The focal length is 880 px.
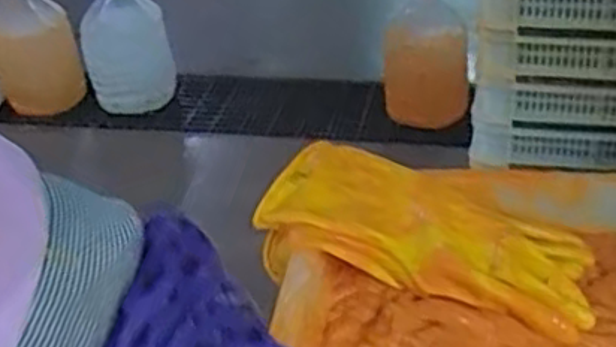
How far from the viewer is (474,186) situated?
87.0cm

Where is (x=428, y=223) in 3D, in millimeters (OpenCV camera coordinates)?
(112, 47, 811)

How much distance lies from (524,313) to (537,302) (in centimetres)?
1.4

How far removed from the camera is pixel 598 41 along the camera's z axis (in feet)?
3.89

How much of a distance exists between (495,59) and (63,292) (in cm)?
94.2

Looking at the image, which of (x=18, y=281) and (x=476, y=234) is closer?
(x=18, y=281)

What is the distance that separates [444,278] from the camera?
76.3cm

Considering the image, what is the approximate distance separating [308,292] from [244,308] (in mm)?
334

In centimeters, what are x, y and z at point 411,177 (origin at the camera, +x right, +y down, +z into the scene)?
(10.4, 0.4, 87.7)

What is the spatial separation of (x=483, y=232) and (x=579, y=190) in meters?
0.16

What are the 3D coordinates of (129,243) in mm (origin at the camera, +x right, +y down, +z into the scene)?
(-81, 32, 407)

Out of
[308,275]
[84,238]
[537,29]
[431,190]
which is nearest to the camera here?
[84,238]

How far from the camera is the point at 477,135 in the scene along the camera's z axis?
1.24 metres

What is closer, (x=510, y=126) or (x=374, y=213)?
(x=374, y=213)

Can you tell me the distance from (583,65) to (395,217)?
0.51 meters

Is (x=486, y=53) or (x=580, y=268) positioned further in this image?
(x=486, y=53)

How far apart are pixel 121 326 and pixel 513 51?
935 millimetres

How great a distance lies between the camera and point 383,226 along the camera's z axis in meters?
0.82

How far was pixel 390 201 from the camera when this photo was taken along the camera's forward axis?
85.6 cm

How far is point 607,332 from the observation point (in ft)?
2.34

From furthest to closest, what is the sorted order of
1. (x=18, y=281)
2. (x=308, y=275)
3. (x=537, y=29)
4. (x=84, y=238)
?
1. (x=537, y=29)
2. (x=308, y=275)
3. (x=84, y=238)
4. (x=18, y=281)

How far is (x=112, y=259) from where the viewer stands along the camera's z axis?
39.2 cm

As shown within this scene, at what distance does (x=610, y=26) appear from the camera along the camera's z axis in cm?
121.0
